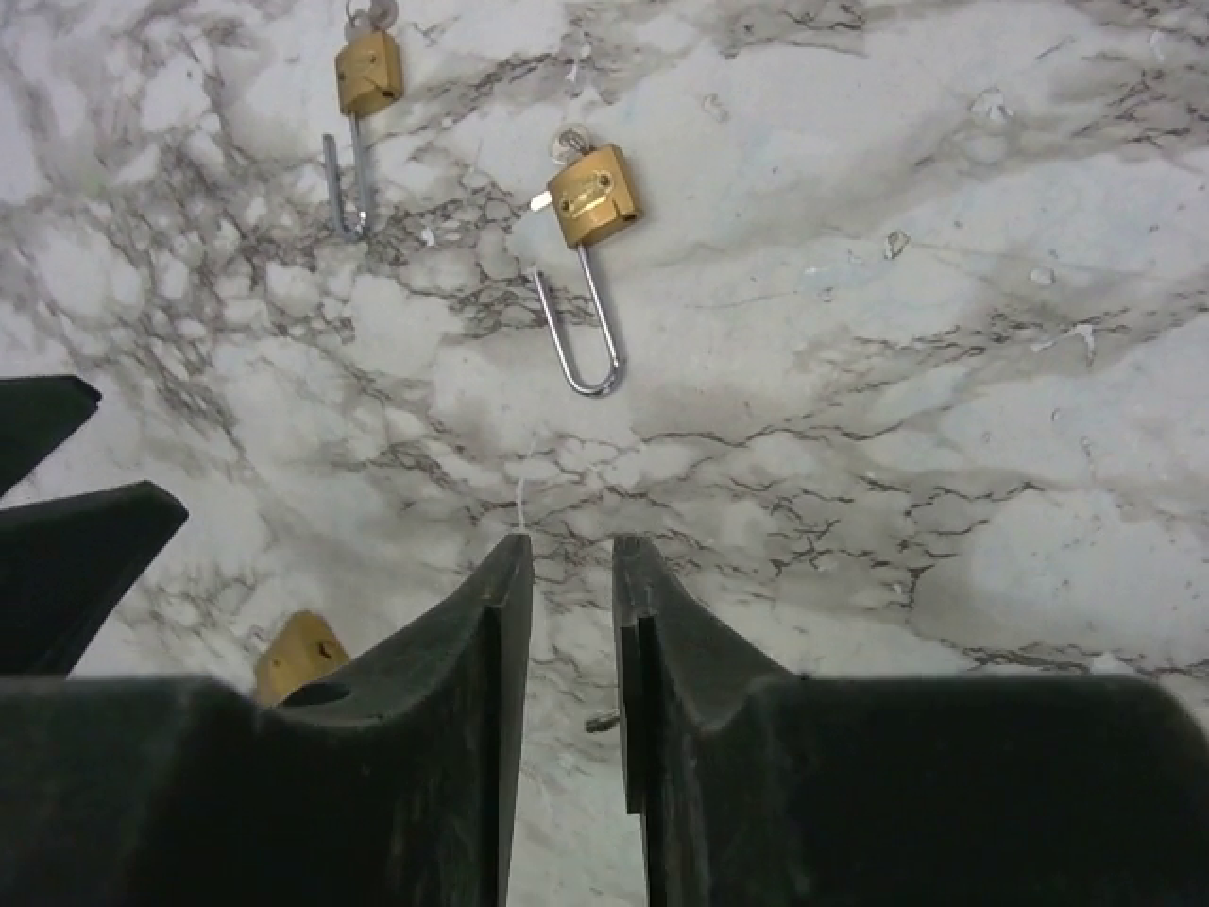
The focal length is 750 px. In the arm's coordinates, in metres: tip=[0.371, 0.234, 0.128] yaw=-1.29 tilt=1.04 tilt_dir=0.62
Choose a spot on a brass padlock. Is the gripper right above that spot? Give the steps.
Brass padlock: at (305, 652)
Where the gripper would land: (744, 531)
Error right in the image ≈ -0.188 m
Error up in the image ≈ -0.054 m
Image right, in the arm's axes = (cos(yaw), sin(yaw)) = (cos(-1.29), sin(-1.29)) = (0.277, -0.961)
Image up, in the arm's axes = (-sin(yaw), cos(yaw)) = (0.961, 0.277)
Move = error right × image right + error up × image up = -0.188 × (0.277, -0.961) + (-0.054) × (0.961, 0.277) = (-0.104, 0.166) m
Goal = tip + move = (0.371, 0.234) + (-0.104, 0.166) = (0.267, 0.400) m
Distance to move = √((-0.104)² + 0.166²) = 0.196 m
Lined up (within 0.02 m)? 0.196 ≥ 0.02, so no
